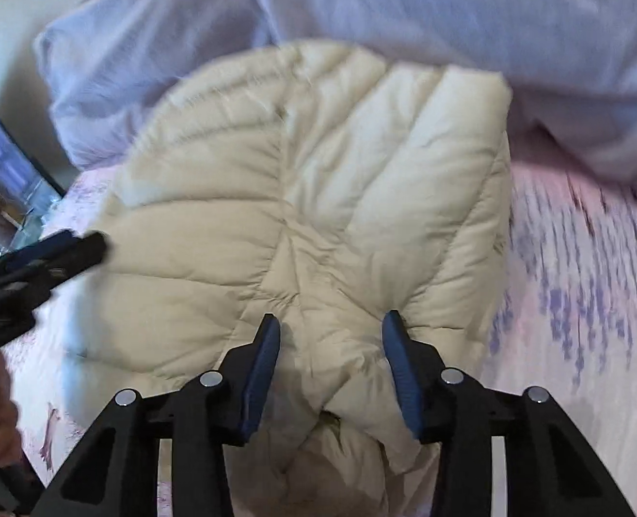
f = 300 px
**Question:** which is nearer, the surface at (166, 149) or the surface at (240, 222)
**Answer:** the surface at (240, 222)

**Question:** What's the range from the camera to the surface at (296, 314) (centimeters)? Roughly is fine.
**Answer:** 13 centimeters

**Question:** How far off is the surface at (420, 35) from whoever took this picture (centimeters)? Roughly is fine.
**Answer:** 18 centimeters

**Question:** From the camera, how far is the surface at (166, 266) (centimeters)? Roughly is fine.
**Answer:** 14 centimeters

